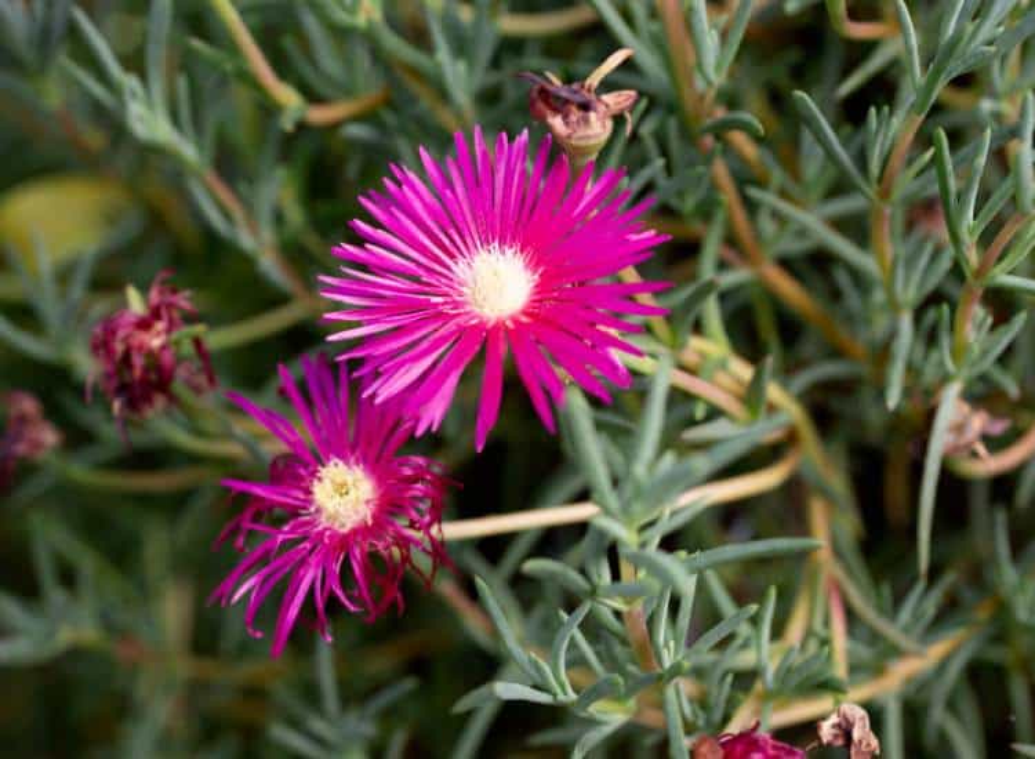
* **the narrow cylindrical leaf seen at (934, 471) longest visible dimension (millimetres):** 27
* **the large pink daisy-like flower seen at (493, 279) grasp width (millimetres):** 45
* **required jaw opening for the smaller pink flower seen at (333, 507) (millimetres):** 30
